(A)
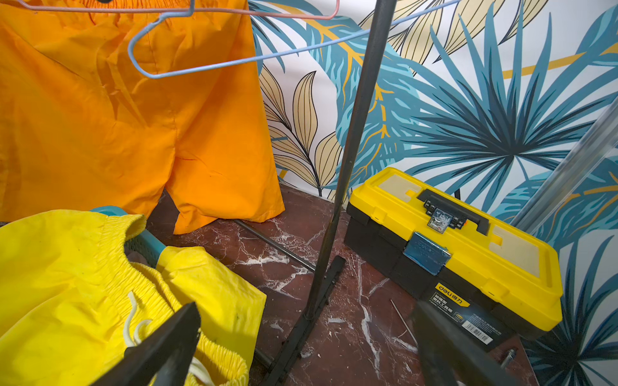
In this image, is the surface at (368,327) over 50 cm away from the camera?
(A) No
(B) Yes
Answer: A
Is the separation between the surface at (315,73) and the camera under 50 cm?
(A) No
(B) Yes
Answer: A
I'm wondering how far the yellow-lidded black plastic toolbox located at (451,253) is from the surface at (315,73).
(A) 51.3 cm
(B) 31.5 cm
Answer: A
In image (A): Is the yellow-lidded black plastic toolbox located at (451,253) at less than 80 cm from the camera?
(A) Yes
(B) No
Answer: A
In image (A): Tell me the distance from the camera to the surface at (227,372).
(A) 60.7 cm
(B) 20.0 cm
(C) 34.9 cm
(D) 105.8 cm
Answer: B
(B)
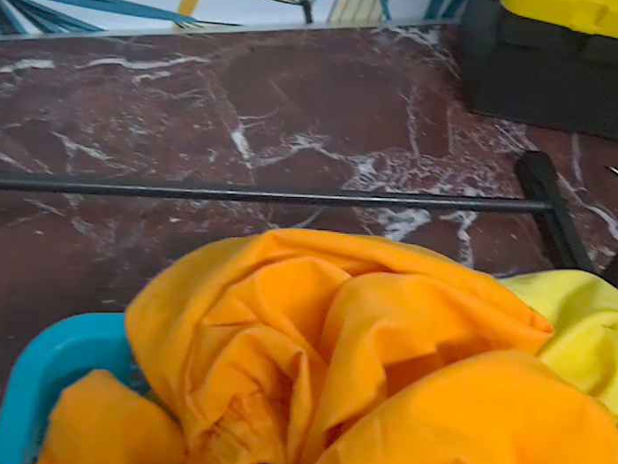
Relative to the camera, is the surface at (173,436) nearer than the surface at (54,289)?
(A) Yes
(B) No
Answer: A
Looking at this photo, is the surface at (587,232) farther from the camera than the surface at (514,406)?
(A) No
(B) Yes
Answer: B
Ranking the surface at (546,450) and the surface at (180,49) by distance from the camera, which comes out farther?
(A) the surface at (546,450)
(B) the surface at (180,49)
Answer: B
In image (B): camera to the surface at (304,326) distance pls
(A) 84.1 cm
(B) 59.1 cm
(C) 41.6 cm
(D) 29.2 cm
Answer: D
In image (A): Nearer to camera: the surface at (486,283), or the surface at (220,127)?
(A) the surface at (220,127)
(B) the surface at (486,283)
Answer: B
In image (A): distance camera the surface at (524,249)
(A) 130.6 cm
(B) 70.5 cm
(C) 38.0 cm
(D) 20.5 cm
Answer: C
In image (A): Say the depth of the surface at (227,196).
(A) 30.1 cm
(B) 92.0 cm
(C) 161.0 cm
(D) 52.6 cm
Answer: D
